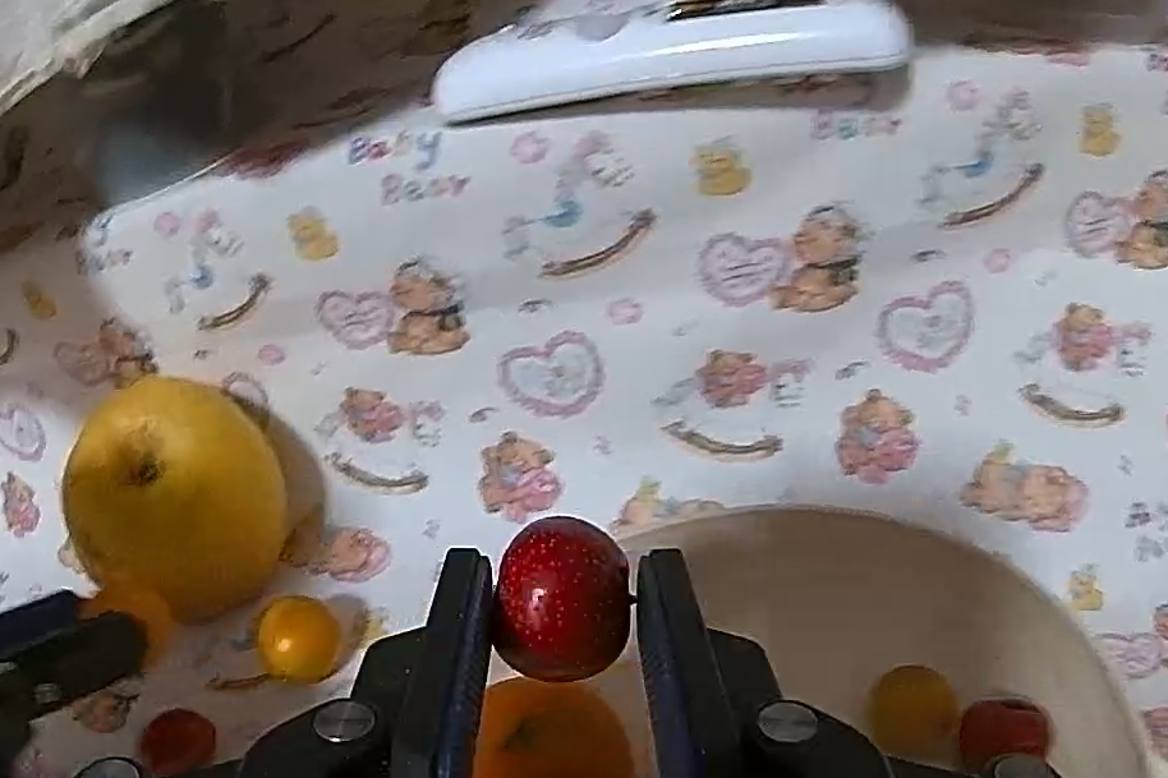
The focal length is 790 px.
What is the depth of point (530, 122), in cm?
22.3
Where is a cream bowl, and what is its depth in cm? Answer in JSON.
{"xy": [1066, 638], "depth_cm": 16.7}
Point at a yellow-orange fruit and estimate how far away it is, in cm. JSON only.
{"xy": [299, 639], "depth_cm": 24.2}
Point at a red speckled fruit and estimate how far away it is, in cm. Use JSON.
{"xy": [565, 601], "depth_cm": 11.5}
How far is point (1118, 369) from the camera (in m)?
0.23
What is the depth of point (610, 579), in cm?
12.0
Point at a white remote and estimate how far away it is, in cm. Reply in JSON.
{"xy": [667, 58], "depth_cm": 20.1}
